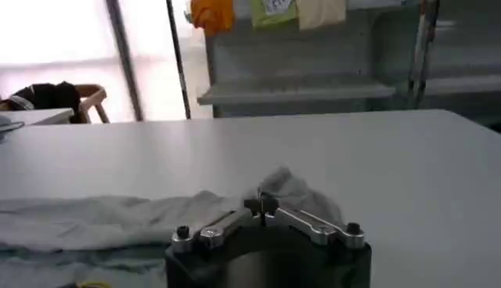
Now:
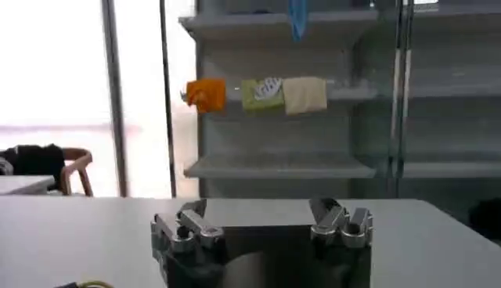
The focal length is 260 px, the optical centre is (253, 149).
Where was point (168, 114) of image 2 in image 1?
[174, 38]
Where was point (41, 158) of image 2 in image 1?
[56, 96]
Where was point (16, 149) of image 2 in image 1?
[31, 88]
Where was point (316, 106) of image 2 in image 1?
[333, 19]
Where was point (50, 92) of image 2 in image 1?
[49, 25]
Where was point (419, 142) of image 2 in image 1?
[446, 57]
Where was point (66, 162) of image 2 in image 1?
[82, 99]
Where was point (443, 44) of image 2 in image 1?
out of view
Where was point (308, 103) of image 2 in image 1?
[325, 16]
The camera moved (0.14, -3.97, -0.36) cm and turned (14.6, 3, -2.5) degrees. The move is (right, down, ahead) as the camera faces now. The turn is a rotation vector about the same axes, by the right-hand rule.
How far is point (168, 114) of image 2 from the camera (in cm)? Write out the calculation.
In image 1: (174, 38)
Lens distortion: small
Without the rotation = (174, 38) rotated by (-14.6, -3, 2.5) degrees = (168, 106)
Shift in y = 106 - 114 = -8 px, too small to triangulate
Estimated depth ≈ 112.9 cm
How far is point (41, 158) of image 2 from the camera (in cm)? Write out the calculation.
In image 1: (56, 96)
Lens distortion: small
Without the rotation = (56, 96) rotated by (-14.6, -3, 2.5) degrees = (40, 153)
Shift in y = 153 - 158 = -5 px, too small to triangulate
Estimated depth ≈ 169.3 cm
